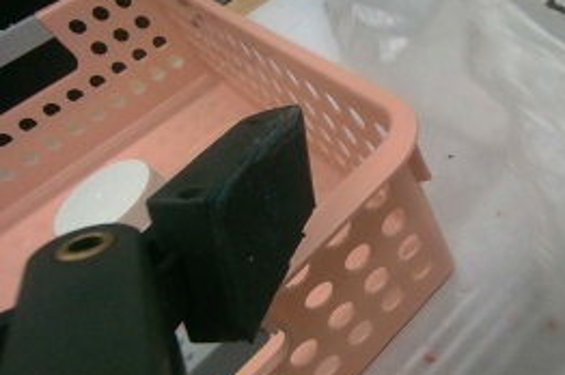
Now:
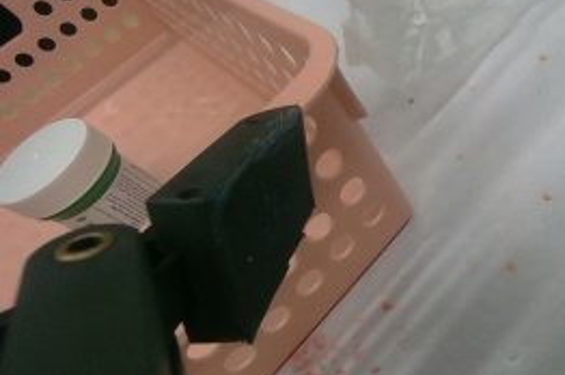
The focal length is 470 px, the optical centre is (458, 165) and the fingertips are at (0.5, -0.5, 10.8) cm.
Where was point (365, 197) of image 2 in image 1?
[418, 252]
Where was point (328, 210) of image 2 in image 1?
[386, 263]
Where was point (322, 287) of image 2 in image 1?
[370, 338]
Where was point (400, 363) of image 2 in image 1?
out of view
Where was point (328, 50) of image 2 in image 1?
[410, 124]
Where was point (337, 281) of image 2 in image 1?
[383, 332]
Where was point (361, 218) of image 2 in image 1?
[411, 272]
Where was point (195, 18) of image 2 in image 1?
[239, 60]
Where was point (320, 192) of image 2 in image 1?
[382, 248]
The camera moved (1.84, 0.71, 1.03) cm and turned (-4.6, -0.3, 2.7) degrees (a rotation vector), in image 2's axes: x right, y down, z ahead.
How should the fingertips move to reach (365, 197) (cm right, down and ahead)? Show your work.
In image 1: (418, 252)
Lens distortion: small
Without the rotation = (418, 252) rotated by (4.6, 0.3, -2.7) degrees = (424, 215)
Disparity in x = 424 − 365 = 59 px
Pixels from centre = 424 − 458 = -34 px
Depth = (focal length × move right − pixels from centre × move ahead) / disparity = (470 × 1.84 − (-34) × 1.03) / 59 = (864.8 − (-35.02)) / 59 = 899.82 / 59 = 15.3 cm
Right of the camera = (x − centre x) × depth / focal length = (365 − 458) × 15.3 / 470 = -3.0 cm
Down from the camera = (y − centre y) × depth / focal length = (197 − 165) × 15.3 / 470 = 1.0 cm
Offset = (right, down, depth) − fingertips = (-3.0, 1.0, 15.3) − (0.5, -0.5, 10.8) = (-3.5, 1.5, 4.5) cm
Would closing now pinch that exact spot? no
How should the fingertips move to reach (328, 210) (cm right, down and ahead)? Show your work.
In image 1: (386, 263)
Lens distortion: small
Without the rotation = (386, 263) rotated by (4.6, 0.3, -2.7) degrees = (393, 227)
Disparity in x = 393 − 328 = 65 px
Pixels from centre = 393 − 458 = -65 px
Depth = (focal length × move right − pixels from centre × move ahead) / disparity = (470 × 1.84 − (-65) × 1.03) / 65 = (864.8 − (-66.95)) / 65 = 931.75 / 65 = 14.3 cm
Right of the camera = (x − centre x) × depth / focal length = (328 − 458) × 14.3 / 470 = -4.0 cm
Down from the camera = (y − centre y) × depth / focal length = (210 − 165) × 14.3 / 470 = 1.4 cm
Offset = (right, down, depth) − fingertips = (-4.0, 1.4, 14.3) − (0.5, -0.5, 10.8) = (-4.5, 1.9, 3.5) cm
Would closing now pinch that exact spot? no
